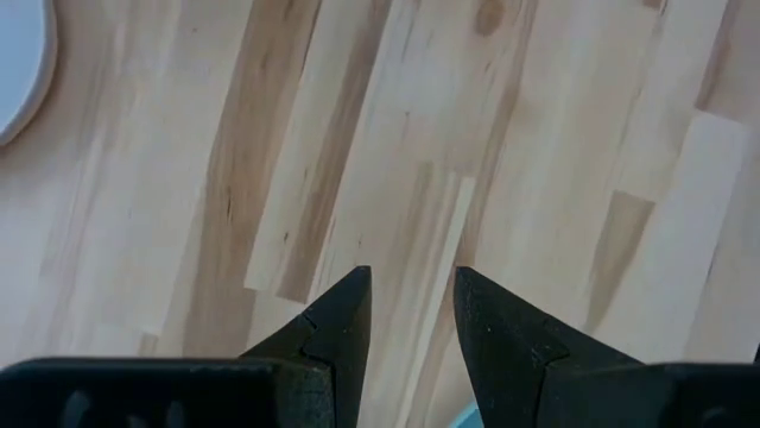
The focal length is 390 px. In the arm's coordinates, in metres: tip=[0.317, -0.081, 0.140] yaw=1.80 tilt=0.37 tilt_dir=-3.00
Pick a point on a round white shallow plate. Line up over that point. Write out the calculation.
Round white shallow plate: pixel (27, 52)
Spot straight below the gripper: (391, 249)
Error right in the image ~ -0.235 m
Error up in the image ~ 0.128 m
Image right, in the arm's axes = (cos(yaw), sin(yaw)) = (cos(1.80), sin(1.80)) = (-0.227, 0.974)
Image up, in the arm's axes = (-sin(yaw), cos(yaw)) = (-0.974, -0.227)
Move = error right * image right + error up * image up = -0.235 * (-0.227, 0.974) + 0.128 * (-0.974, -0.227) = (-0.071, -0.258) m
New position = tip + move = (0.317, -0.081) + (-0.071, -0.258) = (0.246, -0.339) m
Length of the move = sqrt((-0.071)**2 + (-0.258)**2) = 0.268 m
Lined up before the move (within 0.02 m)? 0.268 >= 0.02, so no
